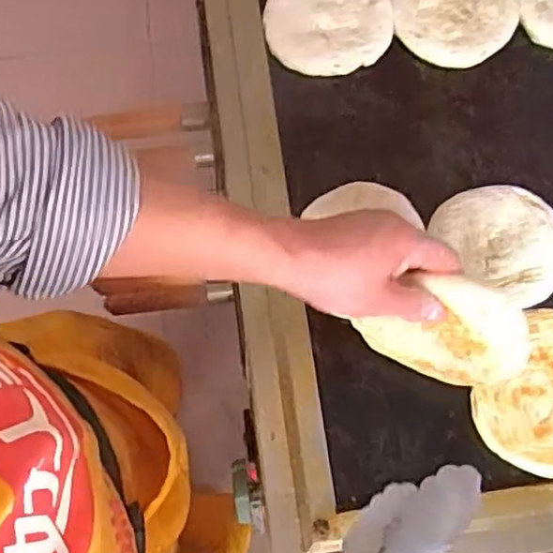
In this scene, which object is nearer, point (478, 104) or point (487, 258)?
point (487, 258)

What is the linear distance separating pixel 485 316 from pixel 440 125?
257 millimetres

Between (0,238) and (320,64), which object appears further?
(320,64)

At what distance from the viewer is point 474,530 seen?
539 mm

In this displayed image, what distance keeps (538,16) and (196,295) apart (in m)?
0.471

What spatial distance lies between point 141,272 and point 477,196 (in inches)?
13.40

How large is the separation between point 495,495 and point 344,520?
0.419ft

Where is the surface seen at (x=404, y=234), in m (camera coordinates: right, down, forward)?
(0.085, -0.027, 0.439)

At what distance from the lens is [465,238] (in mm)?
611

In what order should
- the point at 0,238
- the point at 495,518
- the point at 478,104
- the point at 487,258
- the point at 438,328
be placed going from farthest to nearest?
1. the point at 478,104
2. the point at 487,258
3. the point at 495,518
4. the point at 438,328
5. the point at 0,238

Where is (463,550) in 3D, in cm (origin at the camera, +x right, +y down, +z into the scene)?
(15.1, 22.2, 53.4)

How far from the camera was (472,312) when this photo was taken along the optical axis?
468mm

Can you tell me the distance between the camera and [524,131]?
650 millimetres

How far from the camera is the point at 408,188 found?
624mm

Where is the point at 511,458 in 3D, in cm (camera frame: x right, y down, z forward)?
(19.6, 15.2, 55.2)

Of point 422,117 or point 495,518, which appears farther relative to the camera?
point 422,117

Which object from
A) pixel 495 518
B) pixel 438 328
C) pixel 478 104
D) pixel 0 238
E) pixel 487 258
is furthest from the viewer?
pixel 478 104

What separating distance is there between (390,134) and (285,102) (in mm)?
110

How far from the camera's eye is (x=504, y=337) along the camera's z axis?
1.539ft

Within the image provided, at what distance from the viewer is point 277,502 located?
562 mm

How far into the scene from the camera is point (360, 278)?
0.439 meters

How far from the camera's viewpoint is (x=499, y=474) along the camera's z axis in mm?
554

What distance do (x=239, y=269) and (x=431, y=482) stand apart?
0.601 feet
